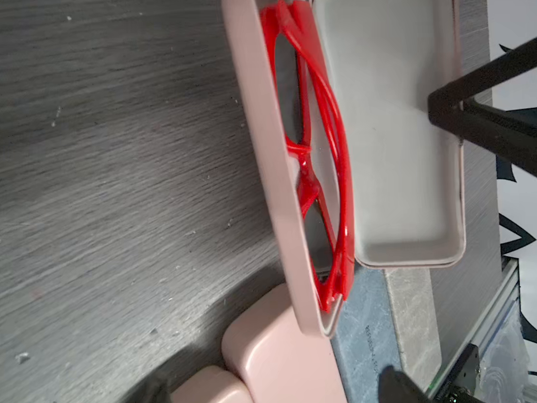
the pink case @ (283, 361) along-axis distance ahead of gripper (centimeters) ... 7.9
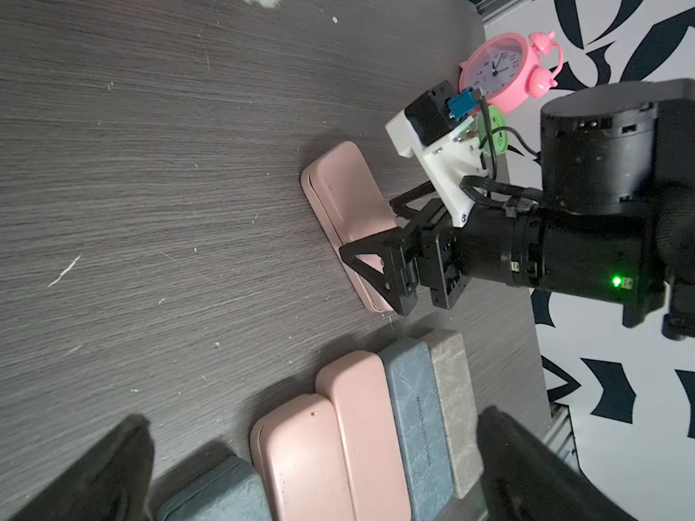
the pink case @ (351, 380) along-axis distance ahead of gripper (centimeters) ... 16.5
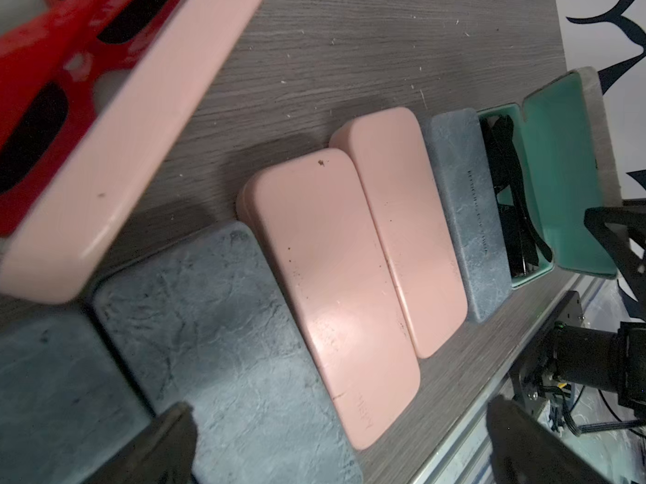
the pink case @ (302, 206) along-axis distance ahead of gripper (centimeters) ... 9.1
